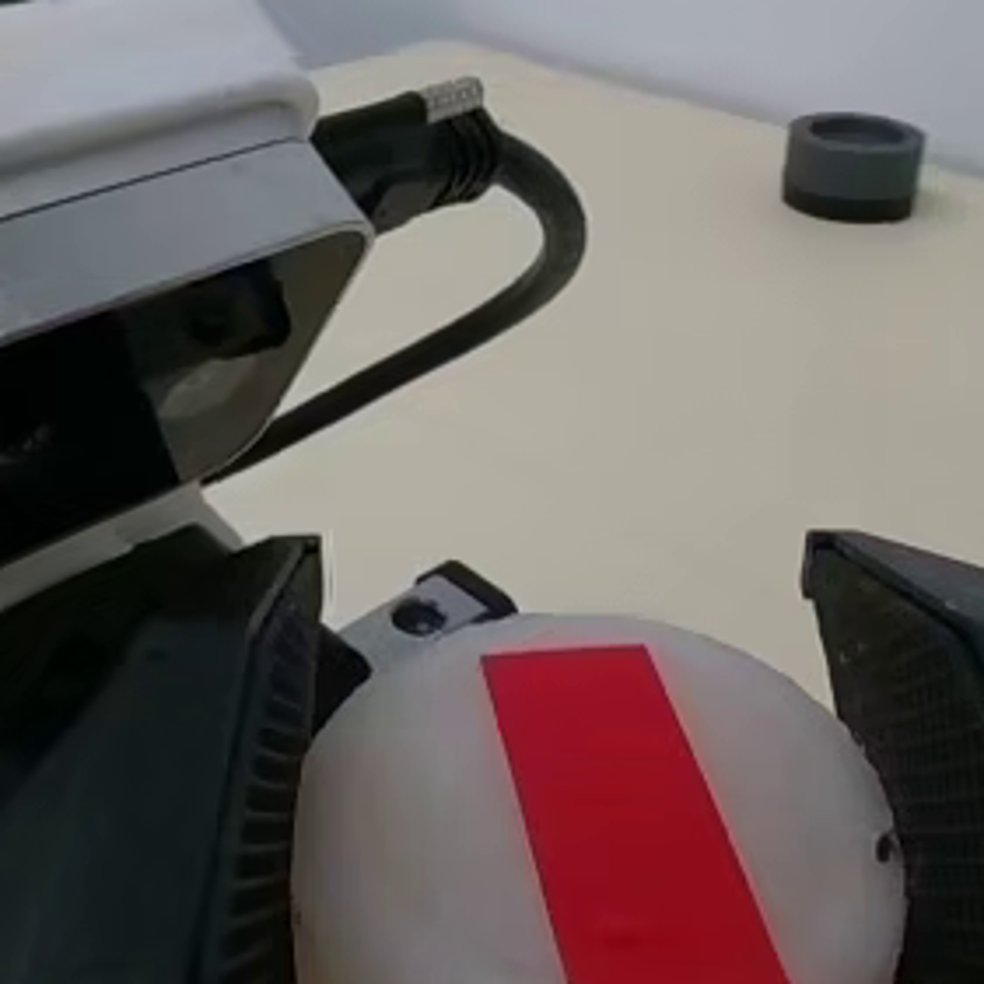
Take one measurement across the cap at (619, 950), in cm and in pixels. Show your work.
True span ≈ 3.4 cm
Edge pixels: (299, 950), (894, 950)
Span in pixels = 894 − 299 = 595 px
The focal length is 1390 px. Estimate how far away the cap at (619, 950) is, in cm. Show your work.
Depth = focal length × true span ÷ span in pixels = 1390 × 3.4 ÷ 595 = 7.9 cm
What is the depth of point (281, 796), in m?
0.080
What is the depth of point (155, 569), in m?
0.161
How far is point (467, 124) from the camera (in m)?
0.156
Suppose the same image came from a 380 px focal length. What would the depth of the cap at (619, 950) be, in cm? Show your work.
Depth = focal length × true span ÷ span in pixels = 380 × 3.4 ÷ 595 = 2.2 cm
